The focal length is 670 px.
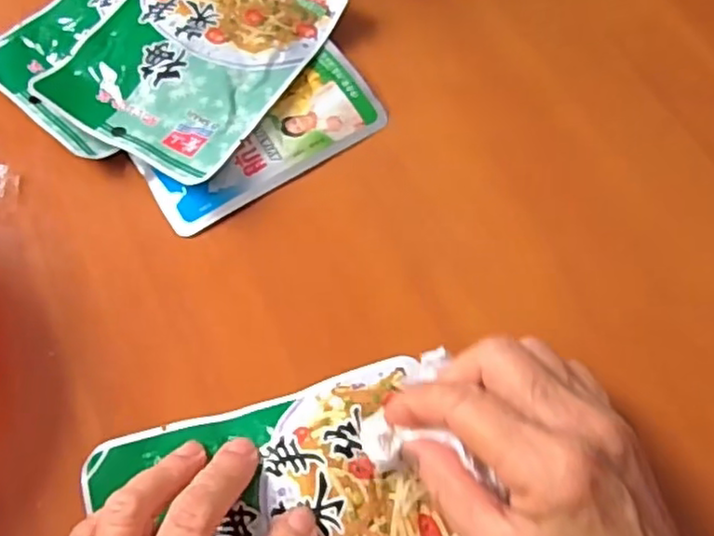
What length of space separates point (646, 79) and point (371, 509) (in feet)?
0.902

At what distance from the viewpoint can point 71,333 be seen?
0.294m

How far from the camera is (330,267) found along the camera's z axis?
321 millimetres

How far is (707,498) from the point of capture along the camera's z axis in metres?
0.306

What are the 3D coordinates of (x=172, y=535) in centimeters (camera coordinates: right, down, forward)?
(-6.3, 9.1, 22.7)

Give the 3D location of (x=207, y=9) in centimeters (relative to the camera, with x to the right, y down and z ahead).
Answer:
(-8.2, -14.1, 35.3)

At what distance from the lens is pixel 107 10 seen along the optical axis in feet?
1.181

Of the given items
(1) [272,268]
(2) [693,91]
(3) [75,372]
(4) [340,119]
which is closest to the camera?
(3) [75,372]

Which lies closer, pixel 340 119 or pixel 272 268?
pixel 272 268

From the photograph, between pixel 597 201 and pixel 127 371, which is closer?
pixel 127 371

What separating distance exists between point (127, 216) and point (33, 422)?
10.5cm

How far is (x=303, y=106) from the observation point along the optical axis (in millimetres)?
351

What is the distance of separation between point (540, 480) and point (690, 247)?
178 mm

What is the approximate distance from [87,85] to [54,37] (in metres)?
0.051

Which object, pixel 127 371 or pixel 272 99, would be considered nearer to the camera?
pixel 127 371

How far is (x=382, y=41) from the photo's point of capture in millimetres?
380

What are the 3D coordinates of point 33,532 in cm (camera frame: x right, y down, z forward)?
(-13.2, 10.8, 26.4)

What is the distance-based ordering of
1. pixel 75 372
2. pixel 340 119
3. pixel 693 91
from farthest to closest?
pixel 693 91, pixel 340 119, pixel 75 372

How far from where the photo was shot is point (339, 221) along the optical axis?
33.0 centimetres

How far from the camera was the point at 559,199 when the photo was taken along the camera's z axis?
350mm

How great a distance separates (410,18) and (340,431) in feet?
0.788

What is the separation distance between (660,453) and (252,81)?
0.838 feet

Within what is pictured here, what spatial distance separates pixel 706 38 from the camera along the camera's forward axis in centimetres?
40.4
